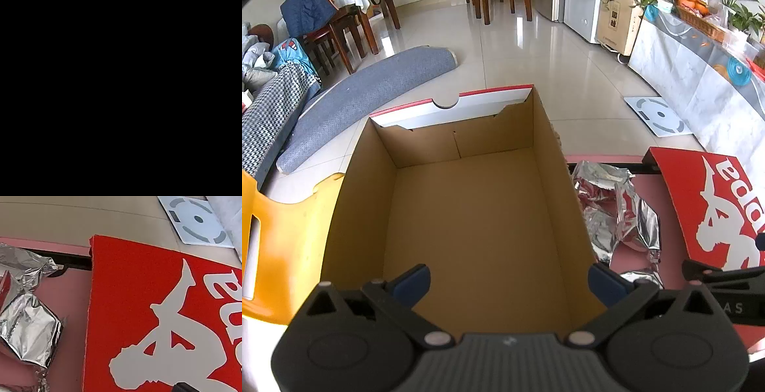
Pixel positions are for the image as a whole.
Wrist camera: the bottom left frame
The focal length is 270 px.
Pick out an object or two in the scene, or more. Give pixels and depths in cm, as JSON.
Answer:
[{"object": "pink table", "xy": [68, 300], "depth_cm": 30.6}, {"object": "scale", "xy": [197, 220], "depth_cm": 92.7}, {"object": "red lid", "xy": [175, 329], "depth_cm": 27.2}]

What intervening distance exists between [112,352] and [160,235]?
2.149 feet

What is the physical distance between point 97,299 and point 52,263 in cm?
7.6

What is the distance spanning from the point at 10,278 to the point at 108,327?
10.1 centimetres

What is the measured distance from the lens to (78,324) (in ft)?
0.954

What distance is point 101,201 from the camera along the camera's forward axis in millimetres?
854

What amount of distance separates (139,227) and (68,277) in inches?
21.71

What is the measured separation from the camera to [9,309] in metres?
0.217

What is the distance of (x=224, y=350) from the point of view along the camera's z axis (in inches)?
10.91

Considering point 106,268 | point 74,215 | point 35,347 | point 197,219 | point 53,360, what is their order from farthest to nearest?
point 197,219 → point 74,215 → point 106,268 → point 53,360 → point 35,347

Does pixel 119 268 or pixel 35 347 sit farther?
pixel 119 268

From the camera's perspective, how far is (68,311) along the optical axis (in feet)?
0.974

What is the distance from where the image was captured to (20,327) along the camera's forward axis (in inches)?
8.73

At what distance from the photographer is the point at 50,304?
296 millimetres

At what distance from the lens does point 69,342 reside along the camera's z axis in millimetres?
275

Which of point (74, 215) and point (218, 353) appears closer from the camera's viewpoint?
point (218, 353)

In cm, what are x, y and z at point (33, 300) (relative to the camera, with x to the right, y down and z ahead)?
(-7.9, 0.5, 23.8)

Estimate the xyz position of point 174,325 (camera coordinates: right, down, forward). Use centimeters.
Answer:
(5.5, 3.2, 27.5)
